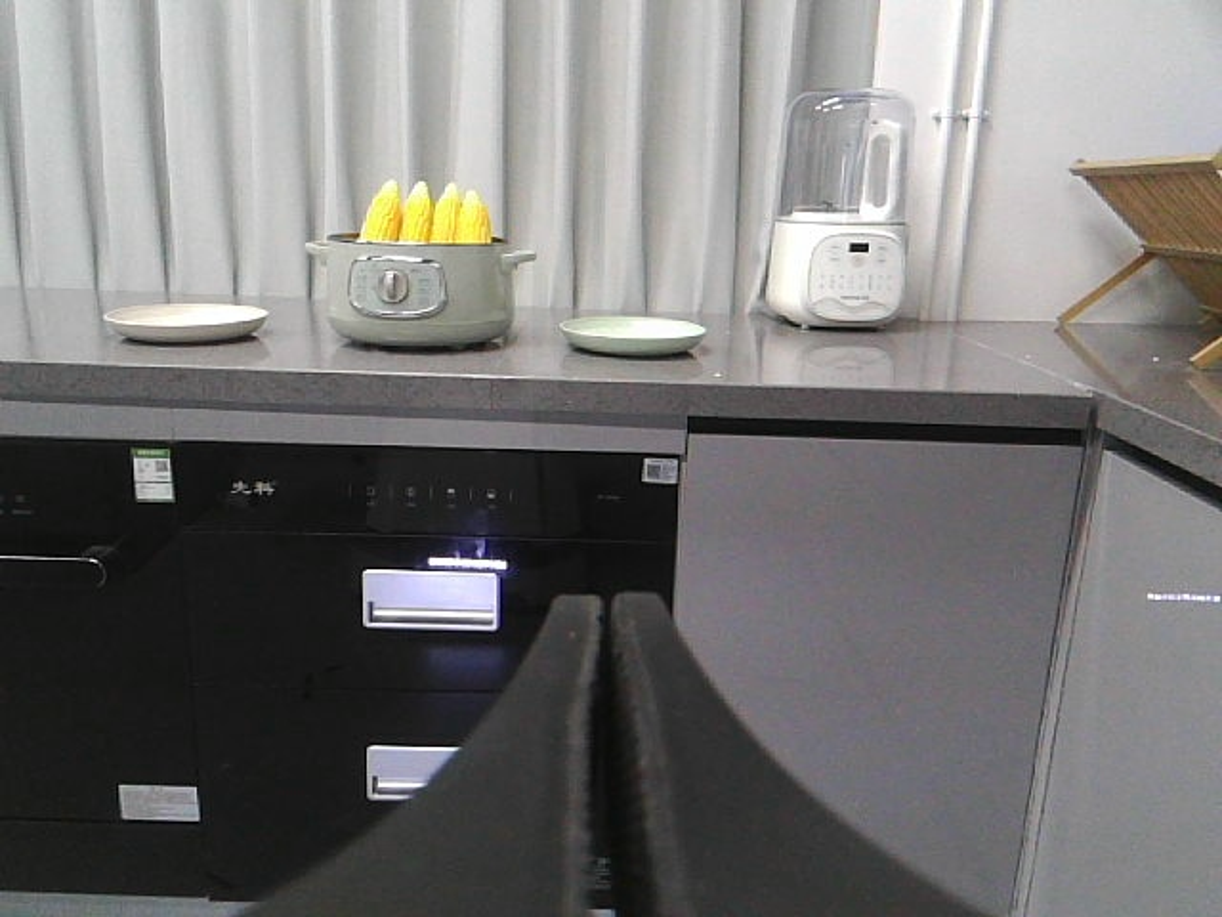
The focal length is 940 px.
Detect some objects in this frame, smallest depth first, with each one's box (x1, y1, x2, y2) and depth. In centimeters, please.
gray cooking pot: [306, 233, 537, 348]; 114.9 cm
black built-in appliance: [176, 443, 678, 900]; 115.2 cm
black built-in appliance: [0, 439, 206, 894]; 120.3 cm
white plate: [103, 304, 269, 342]; 124.8 cm
yellow corn cob: [359, 180, 401, 241]; 128.2 cm
yellow corn cob: [454, 189, 491, 245]; 129.0 cm
yellow corn cob: [399, 181, 433, 243]; 132.2 cm
yellow corn cob: [430, 181, 460, 243]; 132.3 cm
white plate: [559, 315, 706, 355]; 134.2 cm
brown wooden rack: [1058, 151, 1222, 369]; 138.5 cm
white blender: [764, 88, 913, 329]; 144.7 cm
white curtain: [0, 0, 874, 313]; 162.0 cm

